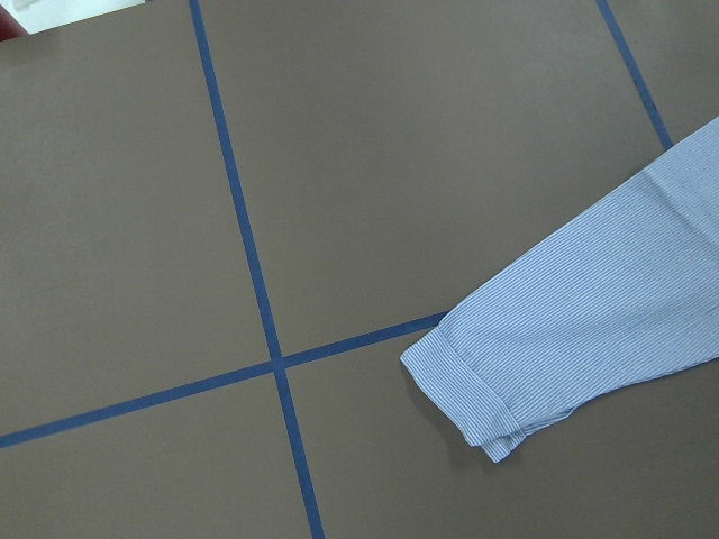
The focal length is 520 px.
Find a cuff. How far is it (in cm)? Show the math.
Position in the image: (453, 386)
Opposite edges: (417, 344), (511, 451)
Size in the image = sqrt((511 - 417)**2 + (451 - 344)**2) = 142 px
True size ~ 11.4 cm
Distance = focal length * true size / size in the image = 520 * 11.4 / 142 = 41.7 cm
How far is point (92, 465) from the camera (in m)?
0.44
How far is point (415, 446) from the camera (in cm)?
43.6
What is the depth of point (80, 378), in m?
0.46
